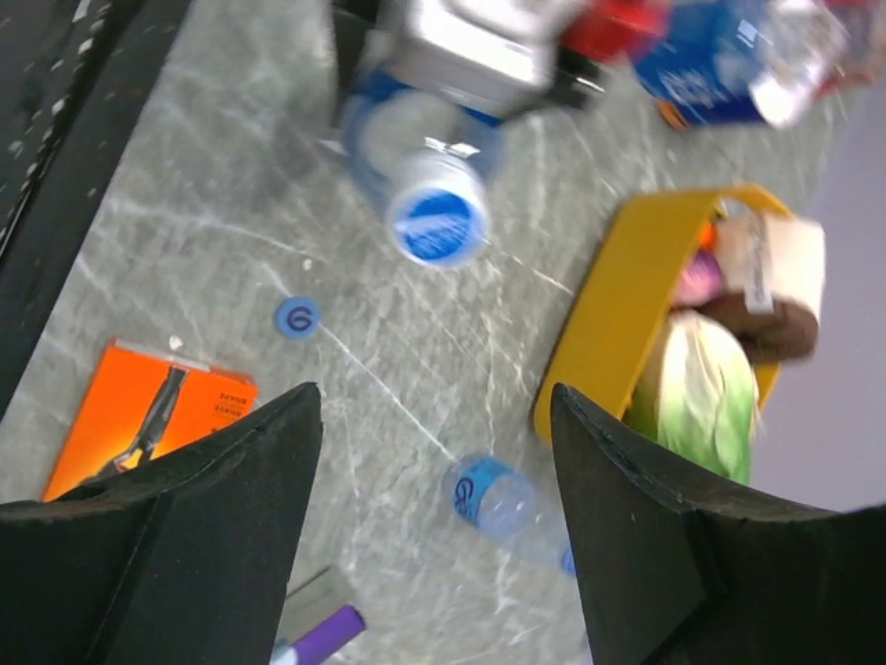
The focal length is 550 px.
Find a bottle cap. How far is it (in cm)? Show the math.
Position in the image: (435, 215)
Edge pixels: (428, 265), (450, 155)
Apparent size = √((450 - 428)² + (265 - 155)²) = 112 px
Actual size ≈ 3.6 cm
Depth = focal length × actual size / apparent size = 550 × 3.6 / 112 = 17.7 cm
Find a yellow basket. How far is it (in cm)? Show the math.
Position in the image: (623, 304)
Edge pixels: (533, 419), (724, 189)
Apparent size = √((724 - 533)² + (419 - 189)²) = 299 px
Actual size ≈ 27.2 cm
Depth = focal length × actual size / apparent size = 550 × 27.2 / 299 = 50.0 cm
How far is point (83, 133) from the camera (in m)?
0.333
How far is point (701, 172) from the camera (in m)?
0.600
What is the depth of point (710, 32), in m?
0.338
